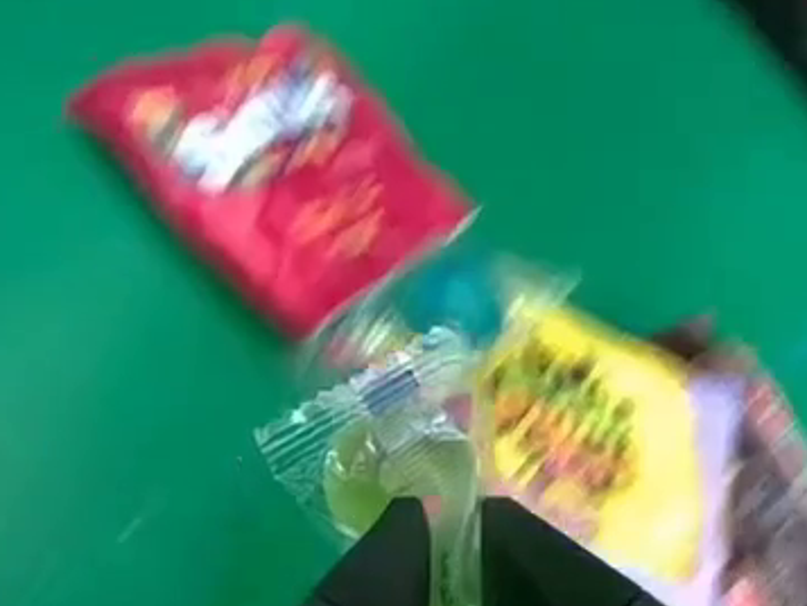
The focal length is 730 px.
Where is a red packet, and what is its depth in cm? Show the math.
Pixel: (252, 134)
Opposite edges: (177, 52), (381, 279)
Apparent size = sqrt((381 - 177)^2 + (279 - 52)^2) = 305 px
Physical size ≈ 7.2 cm
Depth = focal length * physical size / apparent size = 730 * 7.2 / 305 = 17.2 cm
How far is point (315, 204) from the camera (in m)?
0.172
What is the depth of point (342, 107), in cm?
19.3
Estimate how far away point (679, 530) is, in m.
0.164
